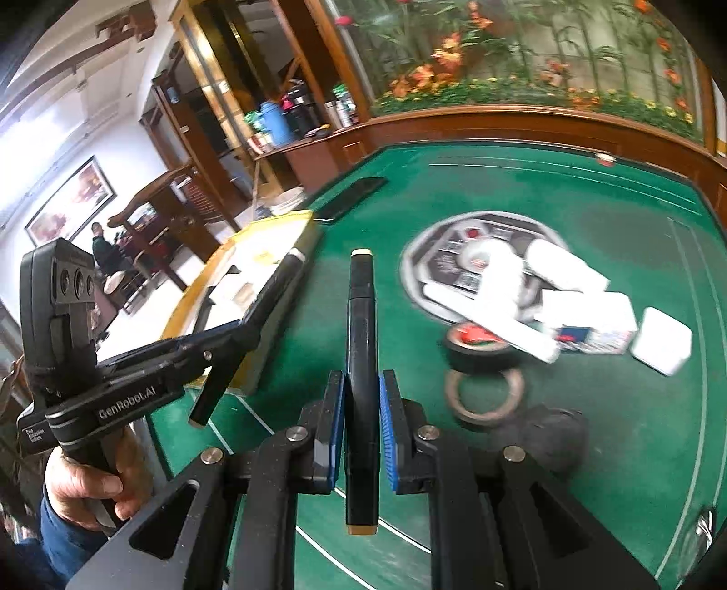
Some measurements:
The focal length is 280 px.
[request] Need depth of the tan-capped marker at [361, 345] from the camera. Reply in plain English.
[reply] Roughly 0.127 m.
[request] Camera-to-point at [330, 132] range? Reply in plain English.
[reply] Looks like 1.375 m.
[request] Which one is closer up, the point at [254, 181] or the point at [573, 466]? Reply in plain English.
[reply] The point at [573, 466] is in front.
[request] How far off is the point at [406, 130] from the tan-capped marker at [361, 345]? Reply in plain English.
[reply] roughly 1.426 m
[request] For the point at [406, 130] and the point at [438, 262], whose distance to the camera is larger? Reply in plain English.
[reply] I think the point at [406, 130].
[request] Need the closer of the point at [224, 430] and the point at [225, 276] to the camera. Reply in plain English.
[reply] Closer: the point at [224, 430]
